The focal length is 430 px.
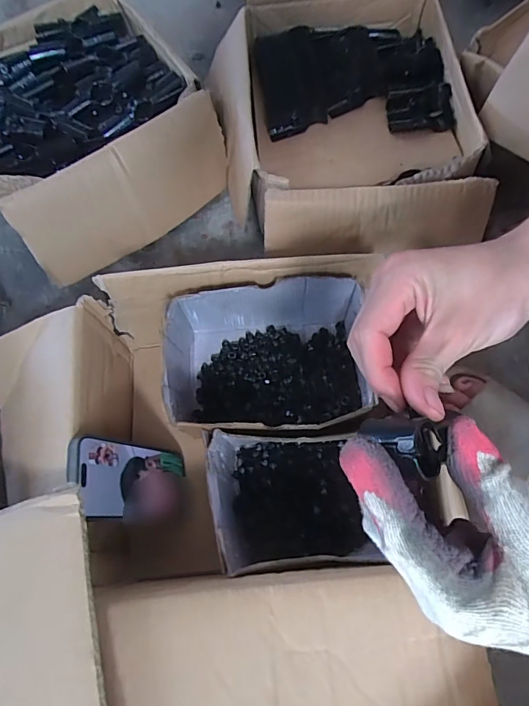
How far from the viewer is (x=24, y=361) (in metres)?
0.449

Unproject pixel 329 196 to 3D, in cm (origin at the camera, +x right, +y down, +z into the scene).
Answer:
(7.3, -17.4, 48.5)

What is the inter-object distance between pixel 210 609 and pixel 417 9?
0.813 m

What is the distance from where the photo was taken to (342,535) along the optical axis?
419 millimetres

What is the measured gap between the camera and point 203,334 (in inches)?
21.38

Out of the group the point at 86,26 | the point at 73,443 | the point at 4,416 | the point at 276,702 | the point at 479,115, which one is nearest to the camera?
the point at 276,702

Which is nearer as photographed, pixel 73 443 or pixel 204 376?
pixel 73 443

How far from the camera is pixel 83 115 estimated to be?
1.981 ft

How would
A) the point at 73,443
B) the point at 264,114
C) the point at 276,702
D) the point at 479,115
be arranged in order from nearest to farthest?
the point at 276,702, the point at 73,443, the point at 479,115, the point at 264,114

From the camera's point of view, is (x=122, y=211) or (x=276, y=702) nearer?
(x=276, y=702)

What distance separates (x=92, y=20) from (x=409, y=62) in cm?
49.0

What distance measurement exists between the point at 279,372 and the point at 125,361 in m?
0.186

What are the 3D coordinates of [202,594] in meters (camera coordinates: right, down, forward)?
(-0.047, 0.180, 0.325)

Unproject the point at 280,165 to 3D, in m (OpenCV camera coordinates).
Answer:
(0.021, -0.247, 0.574)

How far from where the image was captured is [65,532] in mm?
323

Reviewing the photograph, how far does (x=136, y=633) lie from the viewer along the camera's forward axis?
1.035ft

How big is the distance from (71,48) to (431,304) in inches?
28.71

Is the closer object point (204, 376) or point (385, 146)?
point (204, 376)

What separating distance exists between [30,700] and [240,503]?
223 mm

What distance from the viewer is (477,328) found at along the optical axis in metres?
0.238

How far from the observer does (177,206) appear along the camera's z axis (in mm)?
635

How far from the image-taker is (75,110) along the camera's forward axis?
1.995 feet

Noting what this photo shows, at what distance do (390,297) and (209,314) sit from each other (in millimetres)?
333
